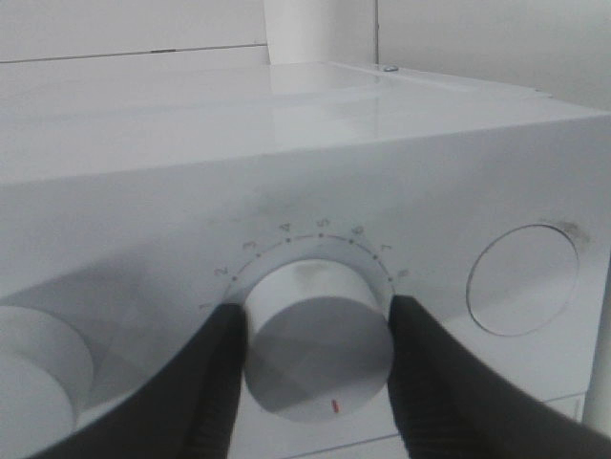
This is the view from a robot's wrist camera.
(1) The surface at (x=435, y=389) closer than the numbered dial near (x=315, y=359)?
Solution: Yes
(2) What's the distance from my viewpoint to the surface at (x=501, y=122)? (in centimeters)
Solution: 12.5 cm
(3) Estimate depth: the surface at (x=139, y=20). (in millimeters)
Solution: 768 mm
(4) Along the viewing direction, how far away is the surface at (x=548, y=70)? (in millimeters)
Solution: 185 mm
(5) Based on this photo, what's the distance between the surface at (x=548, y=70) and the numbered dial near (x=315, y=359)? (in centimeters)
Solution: 14.8 cm
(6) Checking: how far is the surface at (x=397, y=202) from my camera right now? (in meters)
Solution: 0.120 m
